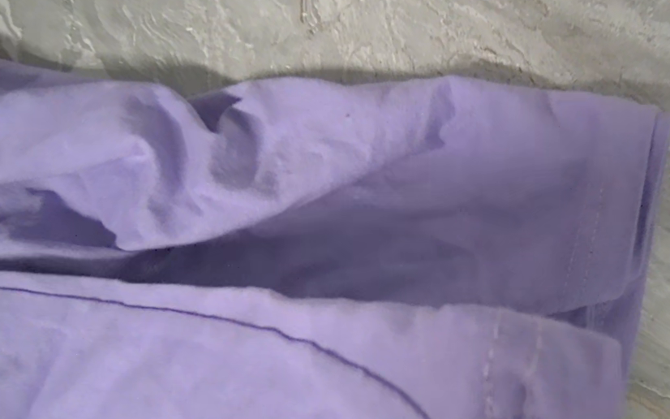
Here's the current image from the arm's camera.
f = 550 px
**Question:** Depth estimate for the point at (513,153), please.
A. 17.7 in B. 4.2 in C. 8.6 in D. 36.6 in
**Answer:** C

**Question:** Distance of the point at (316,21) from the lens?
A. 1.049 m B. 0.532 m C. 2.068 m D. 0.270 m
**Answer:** D

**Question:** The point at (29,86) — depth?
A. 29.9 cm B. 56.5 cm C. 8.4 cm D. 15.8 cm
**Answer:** A

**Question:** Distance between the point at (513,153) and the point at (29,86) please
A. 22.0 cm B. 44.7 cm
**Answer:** A

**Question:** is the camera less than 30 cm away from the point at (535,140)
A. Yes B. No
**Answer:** A

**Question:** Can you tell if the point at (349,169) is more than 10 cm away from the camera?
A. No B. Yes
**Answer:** B

